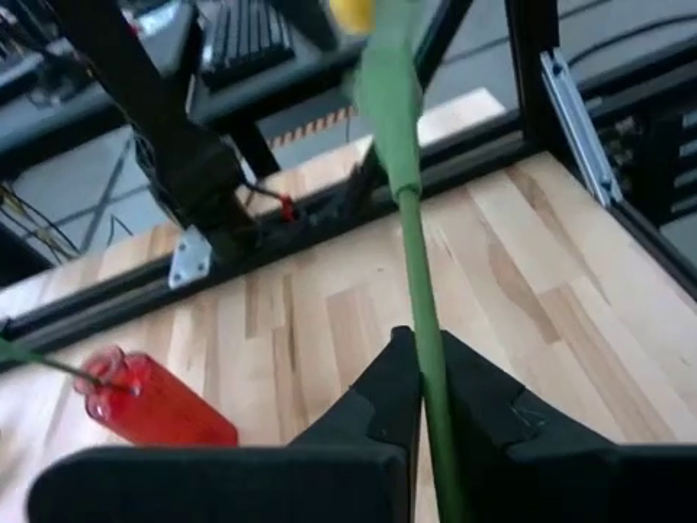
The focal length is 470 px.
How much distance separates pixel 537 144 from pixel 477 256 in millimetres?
157

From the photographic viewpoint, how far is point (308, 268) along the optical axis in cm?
50.6

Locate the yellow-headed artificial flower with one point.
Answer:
(405, 218)

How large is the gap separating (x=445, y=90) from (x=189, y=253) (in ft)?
6.964

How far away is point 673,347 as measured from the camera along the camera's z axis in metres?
0.308

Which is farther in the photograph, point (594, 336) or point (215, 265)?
point (215, 265)

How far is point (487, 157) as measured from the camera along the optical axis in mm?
501

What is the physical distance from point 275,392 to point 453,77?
93.97 inches

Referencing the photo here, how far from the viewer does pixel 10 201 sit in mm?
931

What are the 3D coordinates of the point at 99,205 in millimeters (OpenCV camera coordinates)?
(-1459, -328, 2857)

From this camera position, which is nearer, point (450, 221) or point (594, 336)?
point (594, 336)

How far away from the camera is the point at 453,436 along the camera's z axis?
0.256ft

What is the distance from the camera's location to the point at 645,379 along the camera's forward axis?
0.988 feet

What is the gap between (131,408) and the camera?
0.318 m

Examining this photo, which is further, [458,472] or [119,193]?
[119,193]

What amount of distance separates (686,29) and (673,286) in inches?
15.85

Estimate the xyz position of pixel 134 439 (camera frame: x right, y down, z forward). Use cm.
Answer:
(-14.7, 12.3, 33.2)

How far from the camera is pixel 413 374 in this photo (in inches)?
3.15
